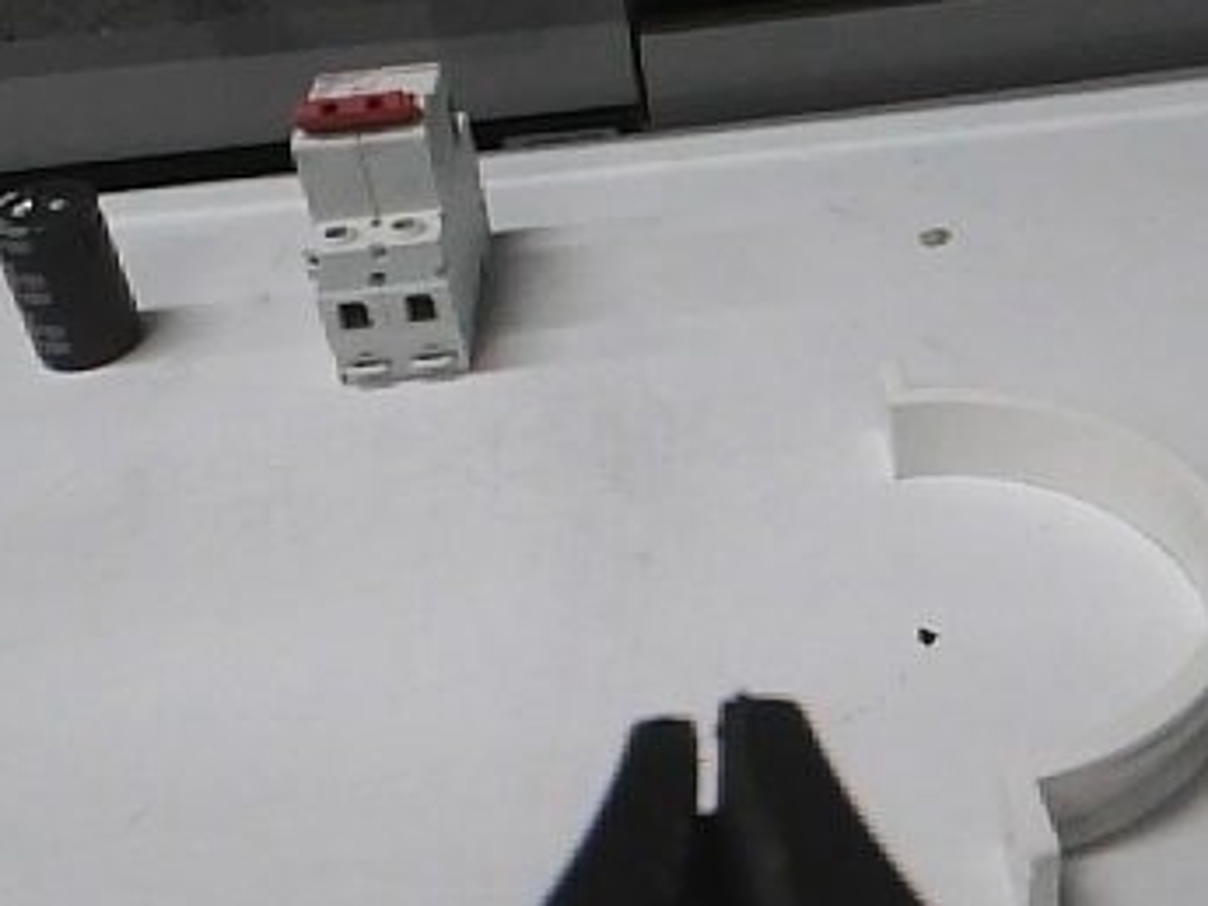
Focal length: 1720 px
Input: What's the real length of the cylinder, longest dimension? No need to be exact. Say it as you would aloud.
Output: fifty-two millimetres
